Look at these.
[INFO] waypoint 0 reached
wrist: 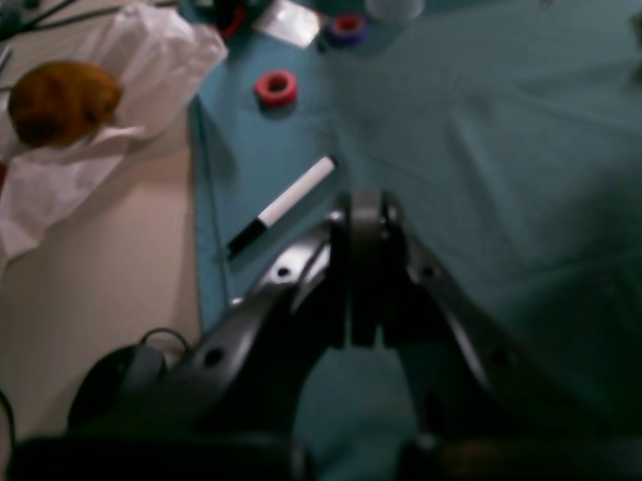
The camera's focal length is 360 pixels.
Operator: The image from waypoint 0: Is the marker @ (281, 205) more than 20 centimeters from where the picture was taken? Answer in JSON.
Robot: {"value": true}
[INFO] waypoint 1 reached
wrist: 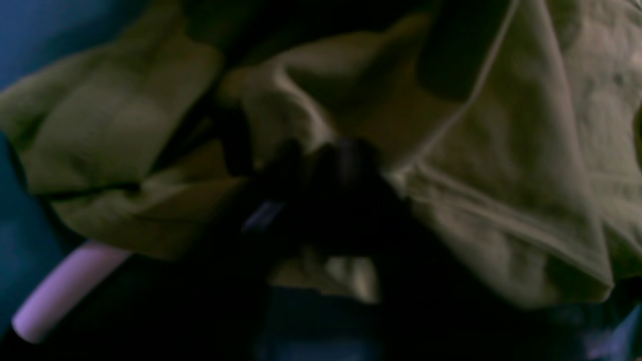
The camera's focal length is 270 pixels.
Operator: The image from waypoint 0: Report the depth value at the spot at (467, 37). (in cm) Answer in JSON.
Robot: {"value_cm": 47.6}
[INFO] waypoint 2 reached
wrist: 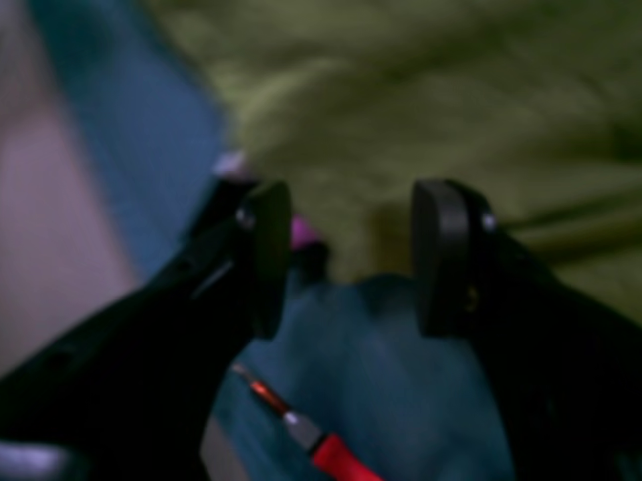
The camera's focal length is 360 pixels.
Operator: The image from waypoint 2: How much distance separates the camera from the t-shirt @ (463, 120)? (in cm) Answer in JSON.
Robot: {"value_cm": 15.4}
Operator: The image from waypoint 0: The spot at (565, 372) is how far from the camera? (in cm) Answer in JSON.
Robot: {"value_cm": 27.0}
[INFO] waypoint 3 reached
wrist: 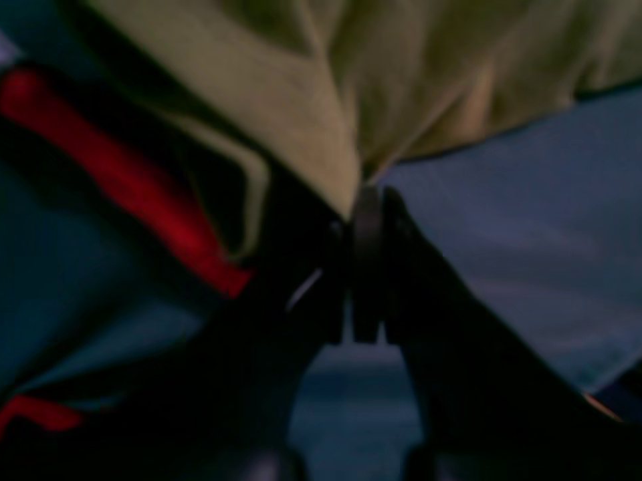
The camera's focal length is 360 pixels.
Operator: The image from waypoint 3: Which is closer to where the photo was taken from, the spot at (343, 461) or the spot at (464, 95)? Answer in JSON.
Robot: {"value": "spot at (464, 95)"}
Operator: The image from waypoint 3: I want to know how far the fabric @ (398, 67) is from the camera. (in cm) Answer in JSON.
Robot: {"value_cm": 10.8}
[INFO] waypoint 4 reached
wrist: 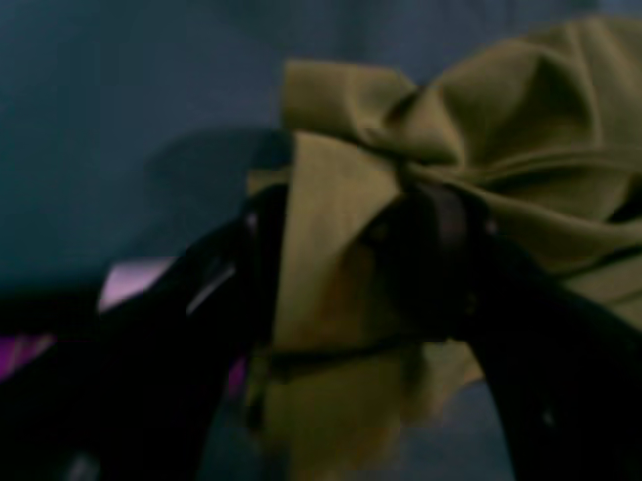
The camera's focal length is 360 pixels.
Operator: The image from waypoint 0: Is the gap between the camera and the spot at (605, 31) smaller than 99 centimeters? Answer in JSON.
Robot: {"value": true}
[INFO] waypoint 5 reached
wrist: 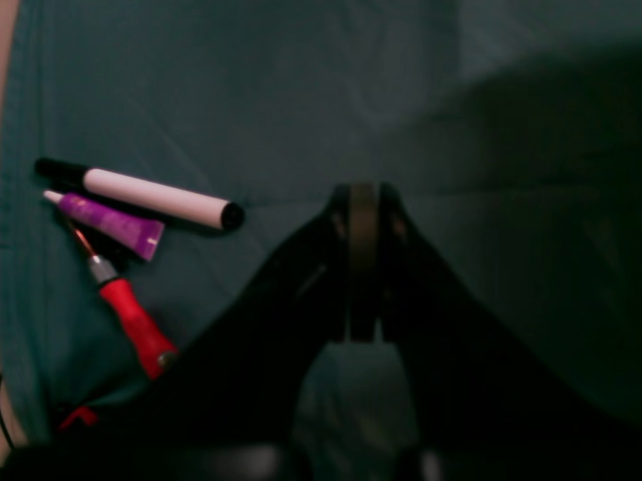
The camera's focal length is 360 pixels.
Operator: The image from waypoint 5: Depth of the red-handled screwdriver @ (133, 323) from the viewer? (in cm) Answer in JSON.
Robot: {"value_cm": 23.5}
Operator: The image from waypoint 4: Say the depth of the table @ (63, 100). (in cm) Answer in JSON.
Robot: {"value_cm": 11.7}
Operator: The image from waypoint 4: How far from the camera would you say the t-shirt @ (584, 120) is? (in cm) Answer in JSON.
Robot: {"value_cm": 12.9}
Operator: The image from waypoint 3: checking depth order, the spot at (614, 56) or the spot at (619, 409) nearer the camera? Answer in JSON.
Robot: {"value": "spot at (614, 56)"}
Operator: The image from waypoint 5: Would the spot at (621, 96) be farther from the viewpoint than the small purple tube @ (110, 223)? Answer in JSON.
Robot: {"value": false}
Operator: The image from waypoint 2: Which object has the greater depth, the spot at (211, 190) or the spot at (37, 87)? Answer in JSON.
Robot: {"value": "spot at (37, 87)"}
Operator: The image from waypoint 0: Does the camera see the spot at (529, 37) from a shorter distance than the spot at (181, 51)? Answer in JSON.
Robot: {"value": false}
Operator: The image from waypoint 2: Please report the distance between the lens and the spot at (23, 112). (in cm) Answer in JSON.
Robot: {"value_cm": 27.2}
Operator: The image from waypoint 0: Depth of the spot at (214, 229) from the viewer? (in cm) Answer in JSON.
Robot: {"value_cm": 37.9}
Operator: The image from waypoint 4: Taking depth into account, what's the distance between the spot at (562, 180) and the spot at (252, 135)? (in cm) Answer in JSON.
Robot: {"value_cm": 11.7}
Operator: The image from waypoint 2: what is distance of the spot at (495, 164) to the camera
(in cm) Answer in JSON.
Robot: {"value_cm": 14.6}
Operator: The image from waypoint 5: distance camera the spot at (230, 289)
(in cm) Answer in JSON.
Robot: {"value_cm": 22.5}
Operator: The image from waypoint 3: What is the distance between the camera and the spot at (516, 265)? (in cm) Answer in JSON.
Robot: {"value_cm": 13.7}
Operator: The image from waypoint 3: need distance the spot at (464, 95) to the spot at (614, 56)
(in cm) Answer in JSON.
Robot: {"value_cm": 6.6}
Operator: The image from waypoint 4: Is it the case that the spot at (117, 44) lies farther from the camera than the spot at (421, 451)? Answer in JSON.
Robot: {"value": false}
